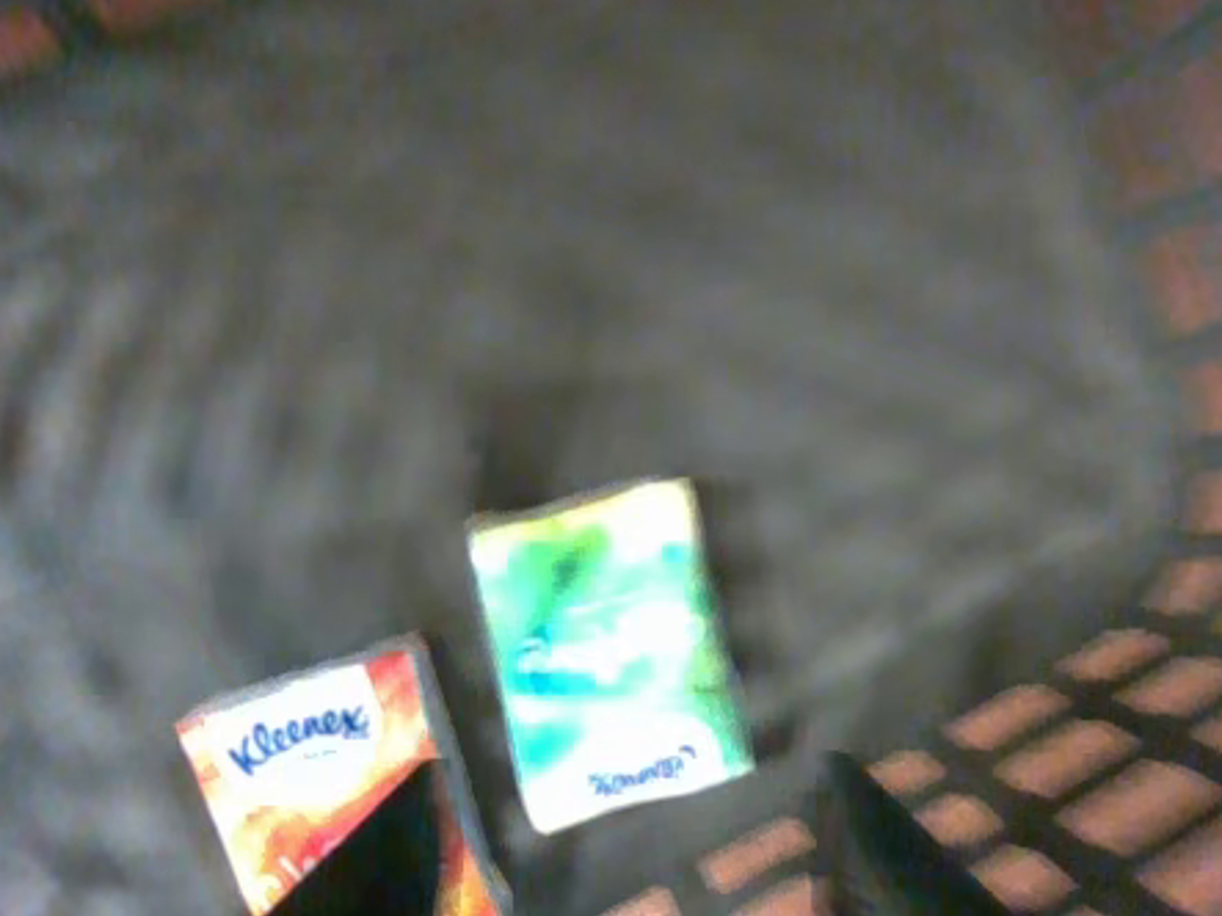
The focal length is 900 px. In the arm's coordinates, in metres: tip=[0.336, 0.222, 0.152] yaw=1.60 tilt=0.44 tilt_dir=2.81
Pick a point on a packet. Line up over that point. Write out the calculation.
Packet: pixel (619, 688)
Where the gripper would land: (553, 603)
Offset right in the image ≈ 0.015 m
Offset up in the image ≈ -0.021 m
Image right, in the arm's axes = (cos(yaw), sin(yaw)) = (cos(1.60), sin(1.60)) = (-0.029, 1.000)
Image up, in the arm's axes = (-sin(yaw), cos(yaw)) = (-1.000, -0.029)
Move = offset right × image right + offset up × image up = 0.015 × (-0.029, 1.000) + (-0.021) × (-1.000, -0.029) = (0.021, 0.016) m
New position = tip + move = (0.336, 0.222) + (0.021, 0.016) = (0.357, 0.238) m
Distance to move = √(0.021² + 0.016²) = 0.026 m
Lined up before moving (within 0.02 m)? 0.026 ≥ 0.02, so no
